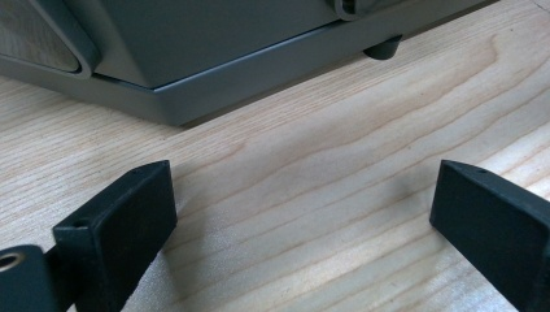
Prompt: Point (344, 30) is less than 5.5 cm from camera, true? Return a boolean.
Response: false

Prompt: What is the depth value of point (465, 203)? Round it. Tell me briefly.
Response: About 8 cm.

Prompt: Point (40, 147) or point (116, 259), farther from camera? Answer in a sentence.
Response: Point (40, 147) is the farther one.

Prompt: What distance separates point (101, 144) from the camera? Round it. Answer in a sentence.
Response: Its depth is about 12 cm.

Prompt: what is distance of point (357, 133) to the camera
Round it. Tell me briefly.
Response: Maybe 13 cm.

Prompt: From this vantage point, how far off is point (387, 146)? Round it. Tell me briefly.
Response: 12 cm, roughly.

